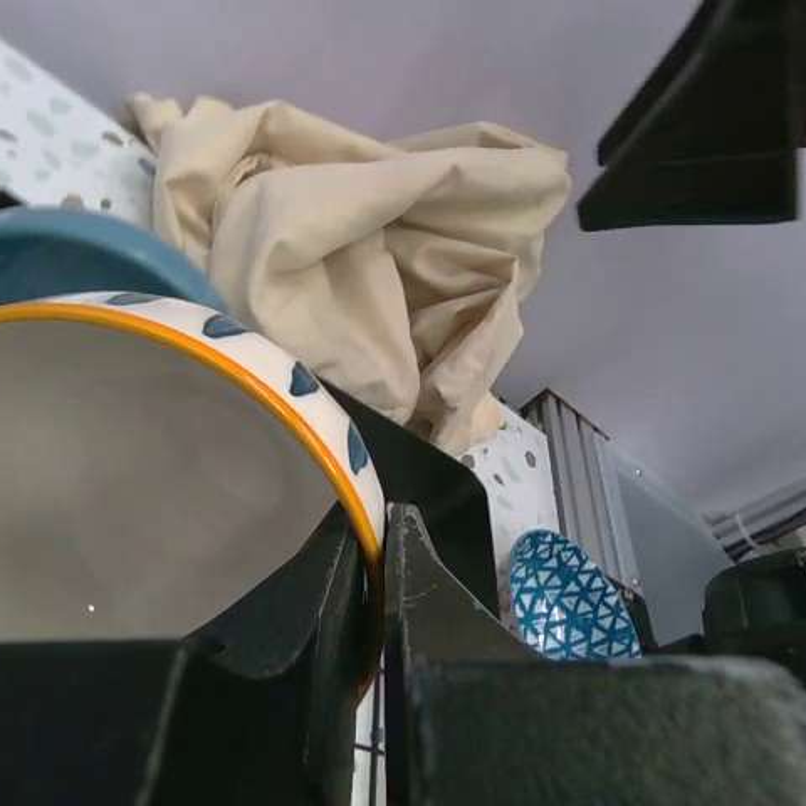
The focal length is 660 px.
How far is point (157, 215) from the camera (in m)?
0.374
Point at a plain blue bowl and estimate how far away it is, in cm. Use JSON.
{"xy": [24, 252], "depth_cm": 20.5}
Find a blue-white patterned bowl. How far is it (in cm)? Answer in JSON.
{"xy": [573, 617], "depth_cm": 42.7}
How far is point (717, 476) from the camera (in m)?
0.722
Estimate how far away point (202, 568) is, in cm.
15.7
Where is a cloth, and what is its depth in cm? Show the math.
Location: (382, 259)
Endpoints: (155, 194), (519, 302)
Size in the image = √((519 - 155)² + (302 - 194)²) = 380 px
Actual size ≈ 22.2 cm
Distance from the camera = focal length · actual size / size in the image = 660 · 22.2 / 380 = 38.6 cm
